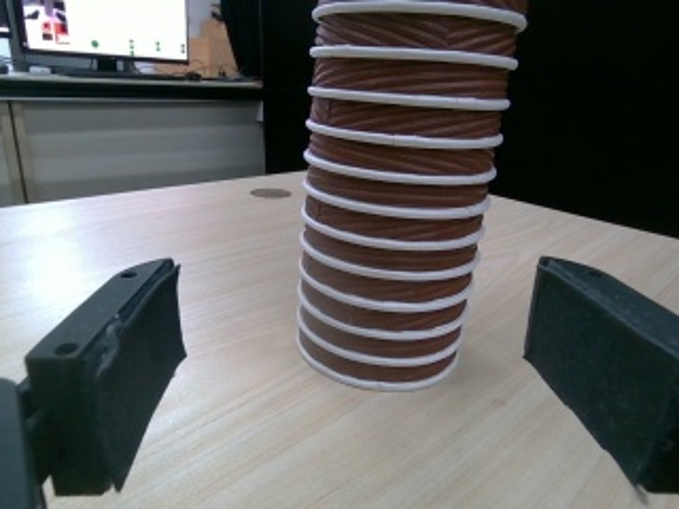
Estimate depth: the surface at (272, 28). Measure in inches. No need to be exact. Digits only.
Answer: 54
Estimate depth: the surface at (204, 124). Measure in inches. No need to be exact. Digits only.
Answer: 67
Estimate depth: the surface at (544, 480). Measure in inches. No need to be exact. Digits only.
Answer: 7
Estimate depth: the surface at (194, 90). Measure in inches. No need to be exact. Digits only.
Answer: 62
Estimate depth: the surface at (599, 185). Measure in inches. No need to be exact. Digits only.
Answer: 30
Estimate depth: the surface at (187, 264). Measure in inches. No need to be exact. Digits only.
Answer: 13
